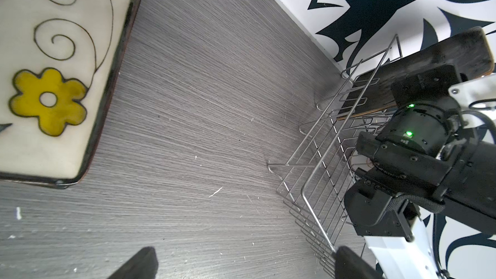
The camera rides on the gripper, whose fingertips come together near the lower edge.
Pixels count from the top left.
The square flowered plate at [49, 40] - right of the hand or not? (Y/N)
N
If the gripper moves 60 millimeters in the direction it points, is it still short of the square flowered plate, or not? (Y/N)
Y
